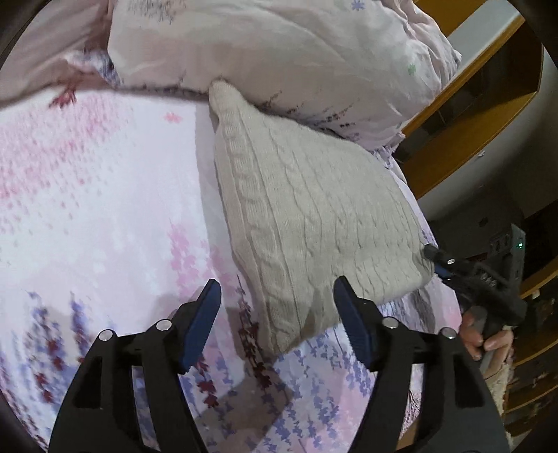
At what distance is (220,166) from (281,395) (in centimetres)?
16.3

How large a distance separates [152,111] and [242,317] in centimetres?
21.3

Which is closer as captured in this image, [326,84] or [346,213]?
[346,213]

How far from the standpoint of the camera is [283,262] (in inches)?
4.50

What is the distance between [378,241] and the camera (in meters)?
0.182

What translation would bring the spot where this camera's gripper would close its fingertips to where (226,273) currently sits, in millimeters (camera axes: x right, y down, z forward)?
(-34, -4, 7)

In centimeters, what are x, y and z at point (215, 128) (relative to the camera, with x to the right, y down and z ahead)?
(-6.6, -10.3, 20.2)

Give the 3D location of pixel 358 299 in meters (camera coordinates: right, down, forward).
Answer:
(0.037, 0.034, 0.091)

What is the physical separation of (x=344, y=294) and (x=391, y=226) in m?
0.138

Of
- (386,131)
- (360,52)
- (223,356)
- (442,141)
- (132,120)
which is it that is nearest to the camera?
(223,356)

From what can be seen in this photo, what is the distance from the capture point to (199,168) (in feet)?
0.545

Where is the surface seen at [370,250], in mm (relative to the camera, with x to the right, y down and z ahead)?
(80, 21, 172)

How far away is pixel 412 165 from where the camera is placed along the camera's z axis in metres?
1.446

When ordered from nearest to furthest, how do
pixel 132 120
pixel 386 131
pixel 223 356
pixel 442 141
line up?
pixel 223 356
pixel 132 120
pixel 386 131
pixel 442 141

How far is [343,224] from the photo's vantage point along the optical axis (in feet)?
0.498

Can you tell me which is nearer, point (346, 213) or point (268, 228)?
point (268, 228)

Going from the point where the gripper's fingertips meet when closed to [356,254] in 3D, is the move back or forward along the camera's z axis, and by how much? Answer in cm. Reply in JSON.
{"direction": "forward", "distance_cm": 2.9}

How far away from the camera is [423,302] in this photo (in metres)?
0.268

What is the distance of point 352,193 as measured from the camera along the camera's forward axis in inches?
7.11

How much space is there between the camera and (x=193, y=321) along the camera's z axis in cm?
7.6

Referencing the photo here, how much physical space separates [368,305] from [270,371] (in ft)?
0.272

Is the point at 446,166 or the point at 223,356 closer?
the point at 223,356

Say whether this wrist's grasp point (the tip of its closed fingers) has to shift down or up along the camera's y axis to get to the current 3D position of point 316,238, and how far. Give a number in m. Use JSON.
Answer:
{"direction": "up", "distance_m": 0.028}

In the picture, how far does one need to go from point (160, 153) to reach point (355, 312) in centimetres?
18.0

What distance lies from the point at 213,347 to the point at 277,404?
0.195 ft

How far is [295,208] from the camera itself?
0.428 ft

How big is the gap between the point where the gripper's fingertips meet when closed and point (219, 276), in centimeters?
3.8
